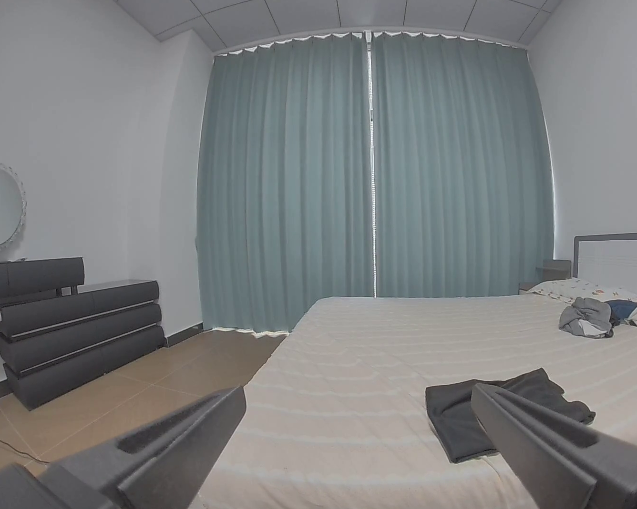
camera range to the surface at (252, 228): 2.18 meters
more distant: the surface at (340, 81) or the surface at (507, 183): the surface at (340, 81)
the surface at (485, 147) → the surface at (252, 228) length: 2.16 meters
viewer distance to the surface at (270, 191): 2.14 meters
